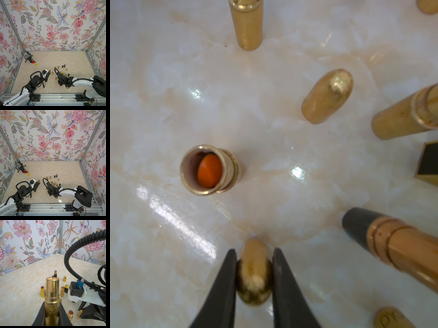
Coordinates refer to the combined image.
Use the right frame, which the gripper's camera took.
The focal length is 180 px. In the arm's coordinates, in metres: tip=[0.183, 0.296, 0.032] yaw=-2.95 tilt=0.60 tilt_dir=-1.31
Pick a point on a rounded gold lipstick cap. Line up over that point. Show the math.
Rounded gold lipstick cap: pixel (253, 273)
Where the gripper would land: (255, 262)
Error right in the image ≈ 0.001 m
Error up in the image ≈ 0.003 m
Image right, in the arm's axes = (cos(yaw), sin(yaw)) = (cos(-2.95), sin(-2.95)) = (-0.982, -0.190)
Image up, in the arm's axes = (-sin(yaw), cos(yaw)) = (0.190, -0.982)
Move = error right · image right + error up · image up = 0.001 · (-0.982, -0.190) + 0.003 · (0.190, -0.982) = (0.000, -0.003) m
New position = tip + move = (0.183, 0.296) + (0.000, -0.003) = (0.183, 0.293) m
Length of the move = √(0.000² + (-0.003)²) = 0.003 m
Lined up before moving (within 0.02 m)? 0.003 < 0.02, so yes
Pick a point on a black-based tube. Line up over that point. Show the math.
Black-based tube: pixel (423, 255)
Where the gripper would land: (255, 262)
Error right in the image ≈ 0.057 m
Error up in the image ≈ 0.015 m
Image right, in the arm's axes = (cos(yaw), sin(yaw)) = (cos(-2.95), sin(-2.95)) = (-0.982, -0.190)
Image up, in the arm's axes = (-sin(yaw), cos(yaw)) = (0.190, -0.982)
Move = error right · image right + error up · image up = 0.057 · (-0.982, -0.190) + 0.015 · (0.190, -0.982) = (-0.053, -0.026) m
New position = tip + move = (0.183, 0.296) + (-0.053, -0.026) = (0.130, 0.270) m
Length of the move = √((-0.053)² + (-0.026)²) = 0.059 m
Lined up before moving (within 0.02 m)? 0.059 ≥ 0.02, so no
